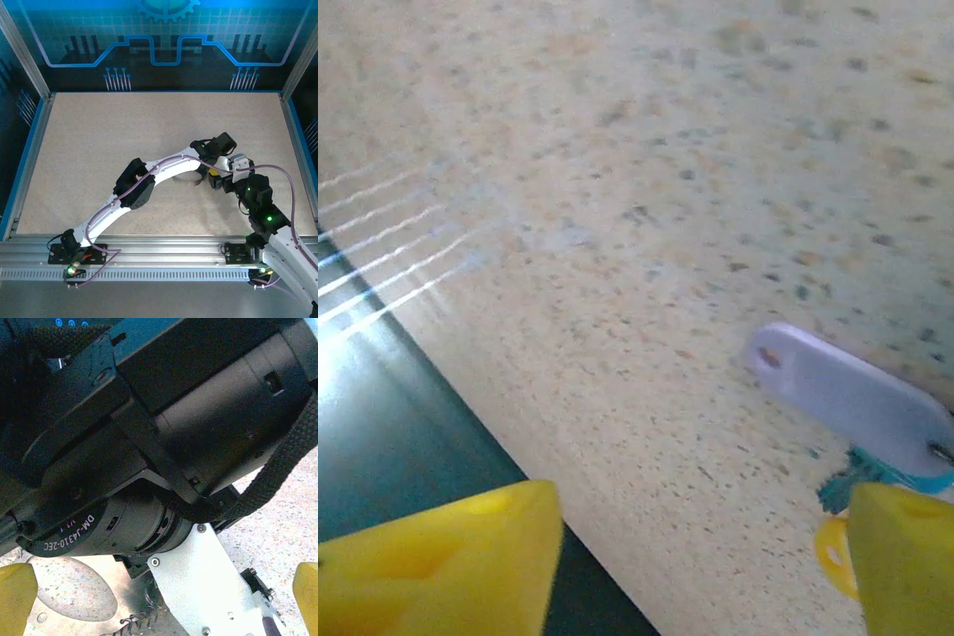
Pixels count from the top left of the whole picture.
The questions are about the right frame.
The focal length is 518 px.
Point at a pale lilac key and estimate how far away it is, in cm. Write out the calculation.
Position in the image: (850, 401)
Edge pixels: (749, 339), (931, 443)
Apparent span = √((931 - 749)² + (443 - 339)²) = 210 px
Real span ≈ 4.4 cm
Depth = focal length · real span / apparent span = 518 · 4.4 / 210 = 10.9 cm
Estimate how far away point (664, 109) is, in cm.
9.7
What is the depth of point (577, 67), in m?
0.106
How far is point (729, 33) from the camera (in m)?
0.080
